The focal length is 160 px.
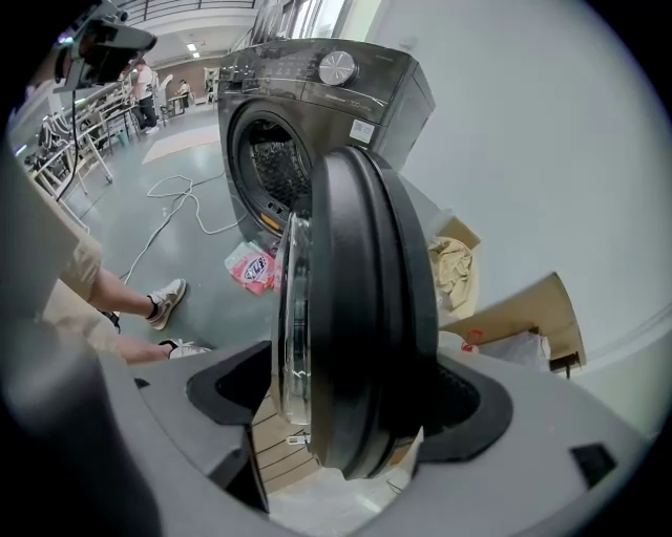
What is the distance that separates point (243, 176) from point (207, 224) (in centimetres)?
53.2

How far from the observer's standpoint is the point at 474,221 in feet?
2.127

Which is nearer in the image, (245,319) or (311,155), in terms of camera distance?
(311,155)

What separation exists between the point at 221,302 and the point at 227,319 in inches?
3.53

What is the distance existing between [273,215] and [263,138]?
34.9 cm

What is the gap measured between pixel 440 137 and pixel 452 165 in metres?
0.160

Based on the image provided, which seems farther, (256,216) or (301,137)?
(256,216)

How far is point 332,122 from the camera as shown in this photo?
0.231m

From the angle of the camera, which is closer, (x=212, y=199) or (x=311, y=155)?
(x=311, y=155)

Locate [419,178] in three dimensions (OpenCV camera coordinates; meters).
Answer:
(0.471, -0.508, 0.799)

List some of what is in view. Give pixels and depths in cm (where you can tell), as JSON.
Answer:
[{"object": "cardboard box", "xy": [525, 316]}, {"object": "open drum", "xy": [275, 169], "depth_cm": 66.0}]

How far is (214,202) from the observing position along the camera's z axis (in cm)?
91.2

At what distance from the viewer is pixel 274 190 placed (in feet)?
2.227

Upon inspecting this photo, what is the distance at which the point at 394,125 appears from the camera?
0.240 m

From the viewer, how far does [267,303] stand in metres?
0.702

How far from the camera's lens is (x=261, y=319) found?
2.166 ft

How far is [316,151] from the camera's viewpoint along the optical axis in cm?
29.1

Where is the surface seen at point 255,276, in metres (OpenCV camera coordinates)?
(-0.397, 0.053, 0.703)
